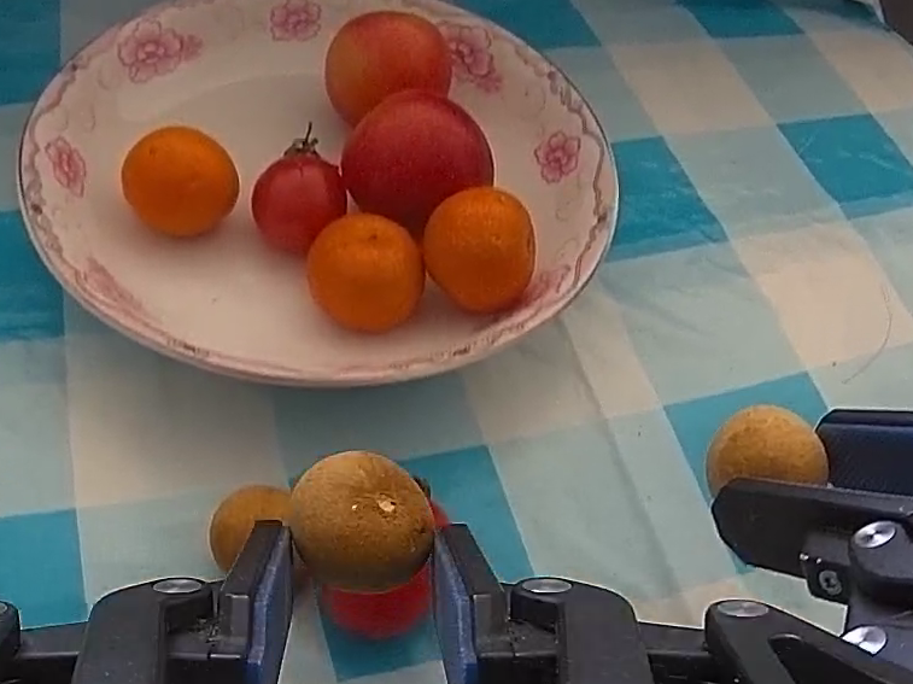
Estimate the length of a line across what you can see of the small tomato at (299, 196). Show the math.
Physical span ~ 3.1 cm
Edge pixels: (260, 236), (332, 164)
Span in the image = sqrt((332 - 260)**2 + (236 - 164)**2) = 102 px
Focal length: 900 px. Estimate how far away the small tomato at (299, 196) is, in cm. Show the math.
Distance = focal length * physical span / span in the image = 900 * 3.1 / 102 = 27.4 cm
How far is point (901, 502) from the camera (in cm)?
13.0
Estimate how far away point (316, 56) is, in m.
0.33
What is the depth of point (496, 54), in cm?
31.5
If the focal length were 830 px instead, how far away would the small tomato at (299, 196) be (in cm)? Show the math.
Distance = focal length * physical span / span in the image = 830 * 3.1 / 102 = 25.2 cm
